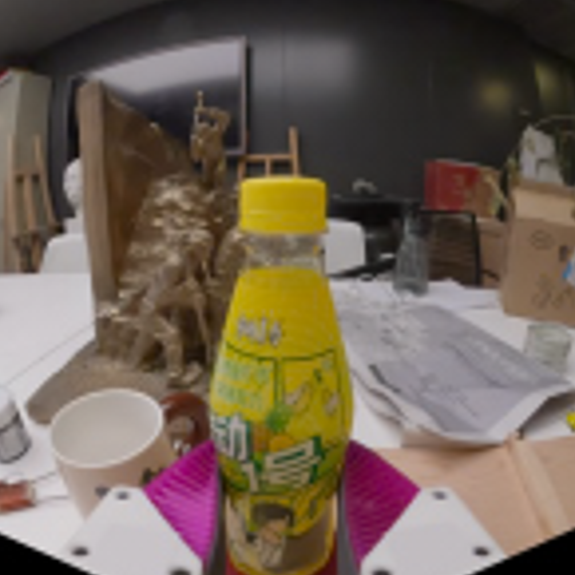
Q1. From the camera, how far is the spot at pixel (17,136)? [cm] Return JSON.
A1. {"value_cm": 191.4}

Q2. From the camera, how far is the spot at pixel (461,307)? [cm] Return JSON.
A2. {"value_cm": 68.7}

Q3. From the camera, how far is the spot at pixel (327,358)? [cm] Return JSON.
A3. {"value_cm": 12.2}

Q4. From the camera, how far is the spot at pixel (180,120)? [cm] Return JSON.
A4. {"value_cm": 214.3}

